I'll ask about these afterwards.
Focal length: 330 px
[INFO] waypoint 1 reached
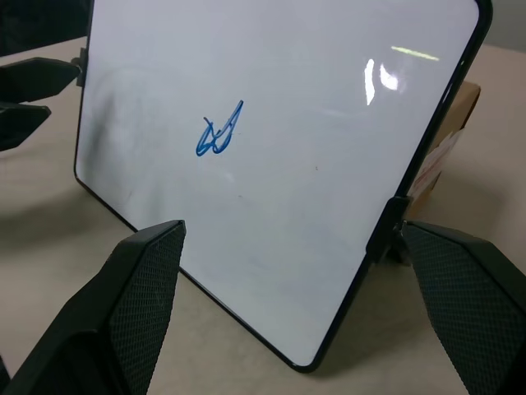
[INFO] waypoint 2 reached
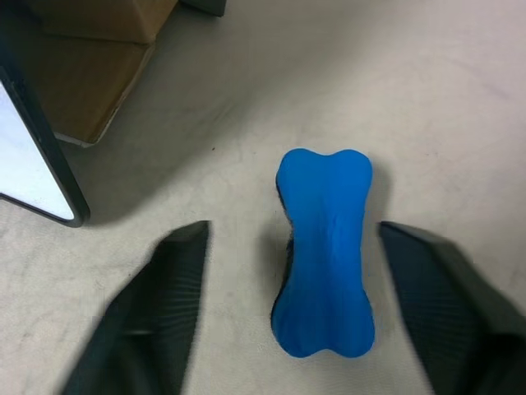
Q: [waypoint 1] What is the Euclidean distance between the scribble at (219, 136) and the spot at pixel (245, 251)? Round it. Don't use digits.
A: seven centimetres
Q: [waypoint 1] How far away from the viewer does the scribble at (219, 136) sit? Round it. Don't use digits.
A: twenty-one centimetres
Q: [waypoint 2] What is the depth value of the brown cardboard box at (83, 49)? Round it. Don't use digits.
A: fourteen centimetres
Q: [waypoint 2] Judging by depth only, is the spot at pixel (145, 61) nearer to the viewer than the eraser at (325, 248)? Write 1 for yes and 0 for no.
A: 0
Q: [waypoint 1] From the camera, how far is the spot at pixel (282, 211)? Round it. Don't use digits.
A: nineteen centimetres
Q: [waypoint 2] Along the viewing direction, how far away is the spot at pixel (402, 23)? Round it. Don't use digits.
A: sixteen centimetres
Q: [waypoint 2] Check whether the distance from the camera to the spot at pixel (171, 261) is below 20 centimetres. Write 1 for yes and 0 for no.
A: 1
